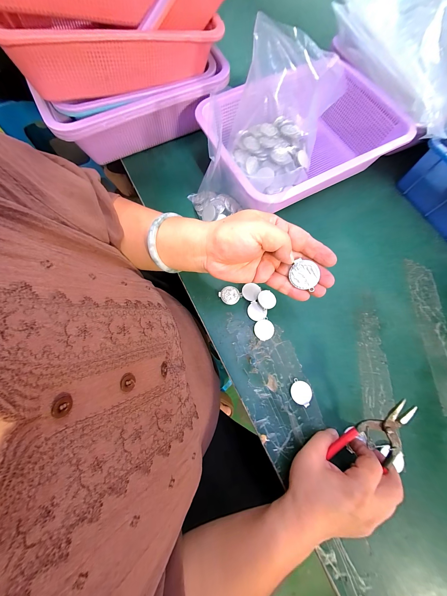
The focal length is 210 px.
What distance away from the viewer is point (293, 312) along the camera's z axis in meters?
0.321

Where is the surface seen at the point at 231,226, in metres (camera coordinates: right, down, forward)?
(0.008, -0.064, 0.184)

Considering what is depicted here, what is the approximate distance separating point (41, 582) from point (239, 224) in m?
0.255

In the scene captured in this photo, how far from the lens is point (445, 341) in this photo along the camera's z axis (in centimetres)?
30.7

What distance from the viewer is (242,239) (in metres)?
0.180

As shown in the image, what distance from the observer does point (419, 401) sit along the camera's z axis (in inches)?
11.12

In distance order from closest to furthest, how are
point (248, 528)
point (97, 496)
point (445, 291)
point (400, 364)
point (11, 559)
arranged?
point (11, 559) < point (97, 496) < point (248, 528) < point (400, 364) < point (445, 291)

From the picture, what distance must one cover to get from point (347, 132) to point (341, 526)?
58.6cm

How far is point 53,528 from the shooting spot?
0.391ft

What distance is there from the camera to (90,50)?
25.5cm

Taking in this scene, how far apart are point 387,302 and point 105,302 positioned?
389mm

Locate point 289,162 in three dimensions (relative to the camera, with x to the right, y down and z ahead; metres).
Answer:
(0.110, -0.227, 0.344)

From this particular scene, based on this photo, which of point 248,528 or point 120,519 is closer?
point 120,519

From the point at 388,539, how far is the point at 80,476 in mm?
342

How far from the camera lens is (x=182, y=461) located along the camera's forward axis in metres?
0.192

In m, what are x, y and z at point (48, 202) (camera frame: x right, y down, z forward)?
(-0.136, -0.075, 0.161)

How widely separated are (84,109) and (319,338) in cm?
49.0

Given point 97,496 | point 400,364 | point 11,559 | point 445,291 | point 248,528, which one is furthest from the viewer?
point 445,291

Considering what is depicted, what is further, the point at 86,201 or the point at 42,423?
the point at 86,201

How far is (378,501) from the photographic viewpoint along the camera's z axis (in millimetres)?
203

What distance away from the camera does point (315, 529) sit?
20.5 centimetres

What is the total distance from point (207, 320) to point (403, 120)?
45.3 cm

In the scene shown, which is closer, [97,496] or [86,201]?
[97,496]
